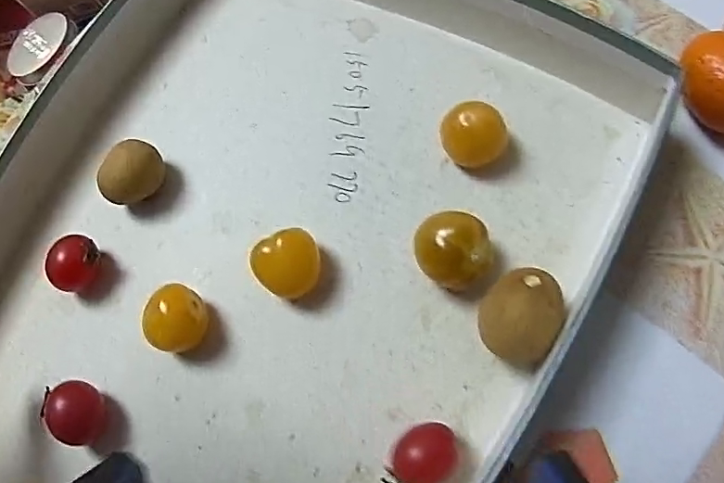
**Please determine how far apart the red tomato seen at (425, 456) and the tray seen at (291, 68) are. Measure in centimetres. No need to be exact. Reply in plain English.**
I get 15 cm.

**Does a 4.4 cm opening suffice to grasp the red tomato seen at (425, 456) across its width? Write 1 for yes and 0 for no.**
1

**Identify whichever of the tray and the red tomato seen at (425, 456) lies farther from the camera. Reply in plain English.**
That would be the tray.

